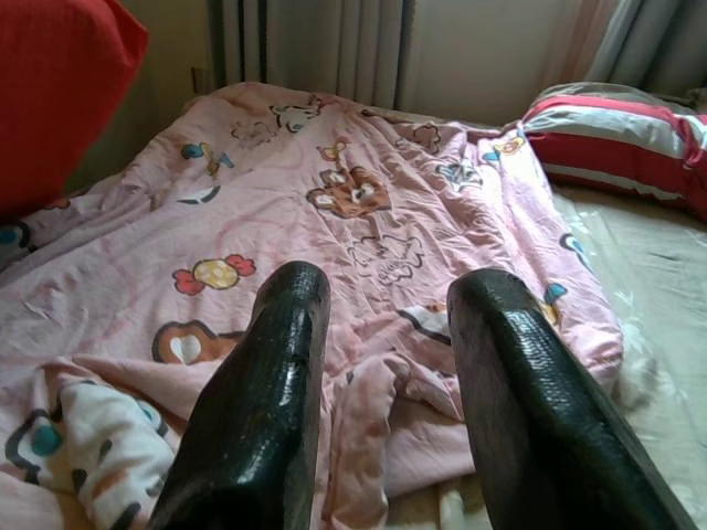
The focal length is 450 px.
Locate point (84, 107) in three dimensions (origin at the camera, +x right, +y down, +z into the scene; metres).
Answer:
(-0.358, -0.209, 0.579)

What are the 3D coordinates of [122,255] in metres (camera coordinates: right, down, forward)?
(-0.326, -0.016, 0.615)

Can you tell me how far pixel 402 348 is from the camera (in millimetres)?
526

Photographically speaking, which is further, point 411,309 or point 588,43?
point 588,43

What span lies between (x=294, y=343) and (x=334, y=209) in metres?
0.807

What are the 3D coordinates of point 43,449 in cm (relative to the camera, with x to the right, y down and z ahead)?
(-27.1, 15.8, 38.3)

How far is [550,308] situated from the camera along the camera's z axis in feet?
2.210

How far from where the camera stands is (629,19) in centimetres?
122.6

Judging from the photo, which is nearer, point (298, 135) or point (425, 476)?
point (425, 476)

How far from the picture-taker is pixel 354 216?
2.787ft

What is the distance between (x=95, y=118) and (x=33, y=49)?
16.8 centimetres

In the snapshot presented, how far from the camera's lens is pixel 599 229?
3.048 feet

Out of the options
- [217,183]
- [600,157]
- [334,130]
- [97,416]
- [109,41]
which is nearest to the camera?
[97,416]

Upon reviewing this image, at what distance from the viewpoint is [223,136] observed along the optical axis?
1.020 metres

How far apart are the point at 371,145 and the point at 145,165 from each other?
0.538 metres

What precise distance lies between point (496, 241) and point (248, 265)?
0.427 metres

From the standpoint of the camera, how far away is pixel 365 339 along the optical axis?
0.534m

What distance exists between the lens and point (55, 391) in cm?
42.1

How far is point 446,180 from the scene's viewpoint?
967mm

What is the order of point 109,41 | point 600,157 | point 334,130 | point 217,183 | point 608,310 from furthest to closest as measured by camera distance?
point 334,130 → point 600,157 → point 217,183 → point 608,310 → point 109,41

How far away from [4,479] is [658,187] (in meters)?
1.212

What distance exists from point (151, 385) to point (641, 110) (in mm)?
1135
